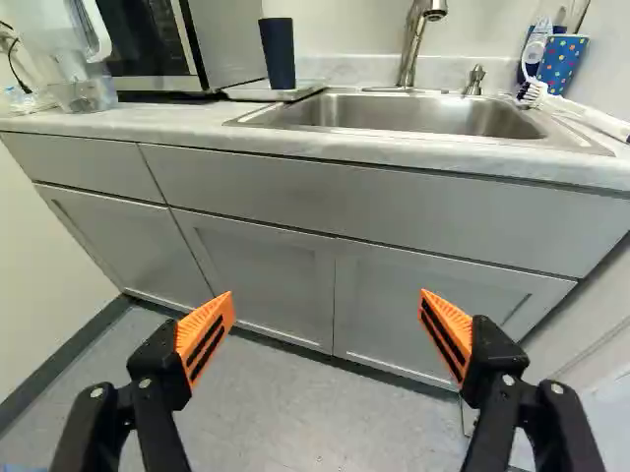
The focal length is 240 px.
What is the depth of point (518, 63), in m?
0.658
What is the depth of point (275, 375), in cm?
85.8
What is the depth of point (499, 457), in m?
0.077
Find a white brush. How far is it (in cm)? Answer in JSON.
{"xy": [535, 95], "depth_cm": 49.8}
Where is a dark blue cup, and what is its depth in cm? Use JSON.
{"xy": [277, 29], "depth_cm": 52.9}
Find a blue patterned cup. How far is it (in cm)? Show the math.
Location: (565, 49)
Edge pixels: (543, 54), (576, 68)
Apparent size = √((576 - 543)² + (68 - 54)²) = 36 px
Real size ≈ 8.3 cm
Depth = focal length · real size / apparent size = 240 · 8.3 / 36 = 55.3 cm
